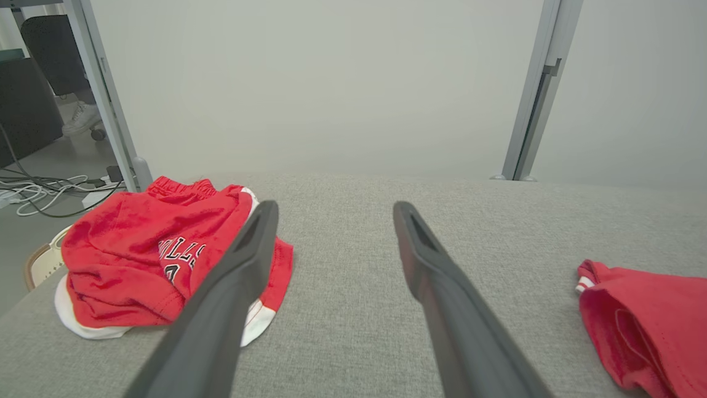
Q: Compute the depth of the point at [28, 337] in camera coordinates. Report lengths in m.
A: 0.215 m
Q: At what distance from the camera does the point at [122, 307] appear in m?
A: 0.213 m
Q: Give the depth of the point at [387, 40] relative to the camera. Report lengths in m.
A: 0.614 m
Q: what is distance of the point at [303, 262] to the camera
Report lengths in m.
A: 0.277 m
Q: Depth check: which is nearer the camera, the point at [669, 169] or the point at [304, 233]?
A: The point at [304, 233]
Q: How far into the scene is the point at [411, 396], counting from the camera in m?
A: 0.182 m
